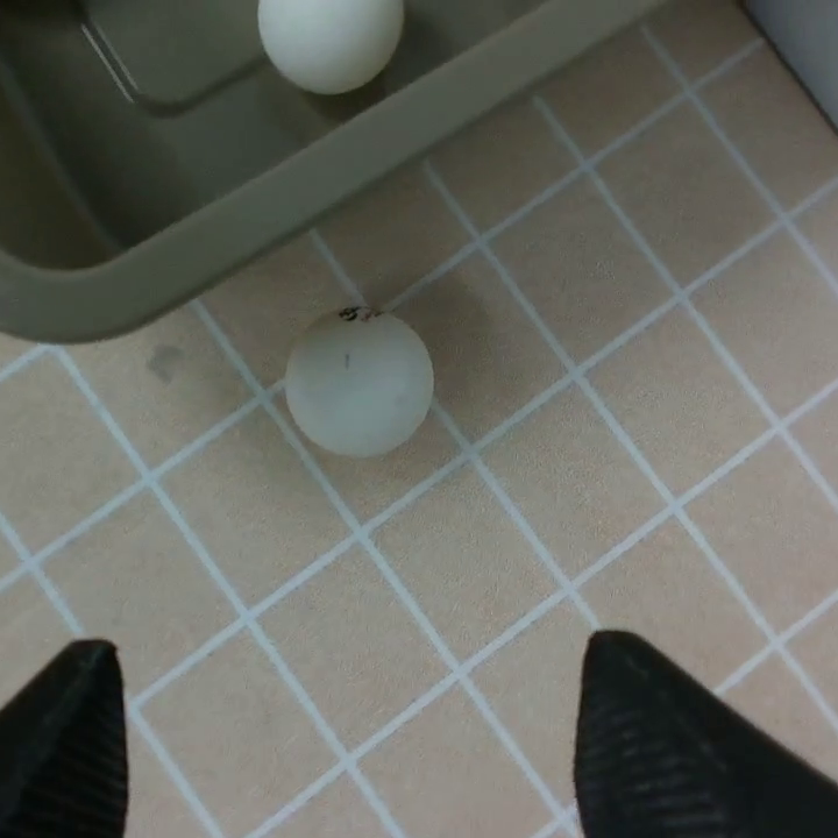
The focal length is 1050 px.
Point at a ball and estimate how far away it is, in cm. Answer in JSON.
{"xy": [357, 385], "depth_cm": 27.1}
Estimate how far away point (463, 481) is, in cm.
30.7
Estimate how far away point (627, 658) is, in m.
0.105
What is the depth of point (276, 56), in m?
0.293
